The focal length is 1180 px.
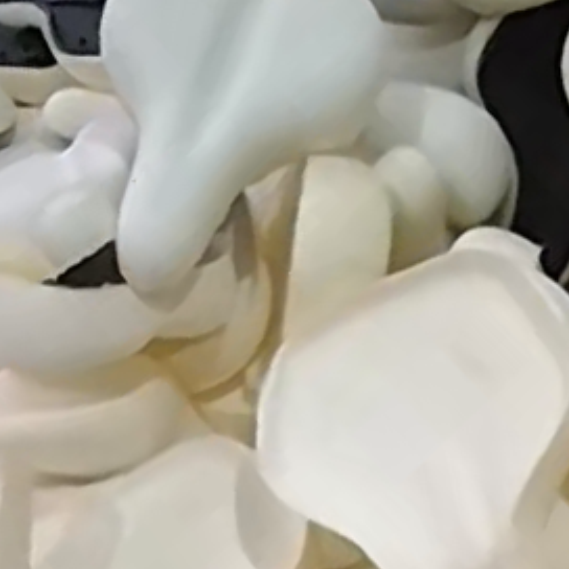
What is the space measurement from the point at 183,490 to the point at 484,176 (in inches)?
12.74

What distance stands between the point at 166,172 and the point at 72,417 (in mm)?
172

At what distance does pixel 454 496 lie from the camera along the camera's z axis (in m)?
0.659

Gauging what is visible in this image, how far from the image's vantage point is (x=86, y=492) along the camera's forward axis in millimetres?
806

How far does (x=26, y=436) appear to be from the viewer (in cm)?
77.5

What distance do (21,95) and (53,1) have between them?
99 mm

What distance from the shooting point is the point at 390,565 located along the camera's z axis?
67.0 cm

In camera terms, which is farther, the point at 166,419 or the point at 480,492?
the point at 166,419

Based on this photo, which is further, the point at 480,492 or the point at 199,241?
the point at 199,241

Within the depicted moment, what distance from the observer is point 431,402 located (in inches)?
26.68

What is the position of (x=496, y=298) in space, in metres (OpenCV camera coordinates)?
(0.115, 0.006, 0.669)

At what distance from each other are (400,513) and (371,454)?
3.5 centimetres

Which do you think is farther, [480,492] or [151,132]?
[151,132]

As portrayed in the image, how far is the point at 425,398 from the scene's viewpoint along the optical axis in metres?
0.679

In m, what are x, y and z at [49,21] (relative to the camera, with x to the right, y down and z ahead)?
(-0.228, -0.254, 1.110)

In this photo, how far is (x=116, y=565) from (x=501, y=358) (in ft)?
0.905

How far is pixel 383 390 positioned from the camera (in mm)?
693

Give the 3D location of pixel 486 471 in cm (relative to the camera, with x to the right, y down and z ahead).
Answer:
(10.4, 9.7, 65.1)

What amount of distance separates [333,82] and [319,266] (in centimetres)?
13.8

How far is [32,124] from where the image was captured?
1.112m

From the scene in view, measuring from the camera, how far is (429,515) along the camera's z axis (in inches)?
26.14
